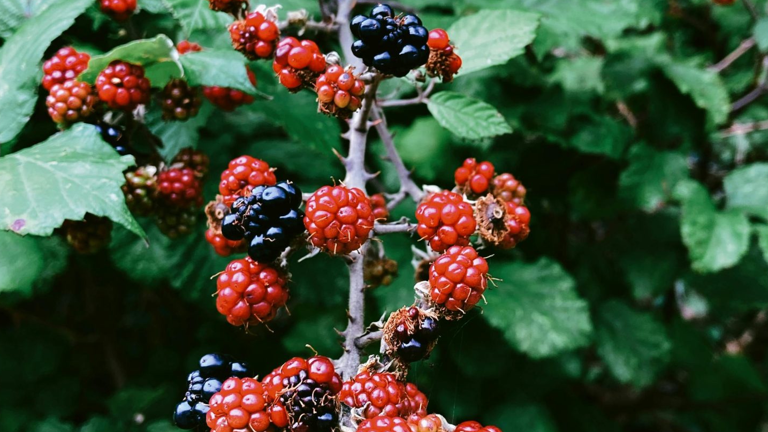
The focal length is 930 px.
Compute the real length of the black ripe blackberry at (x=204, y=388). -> It measures roughly 2.0 cm.
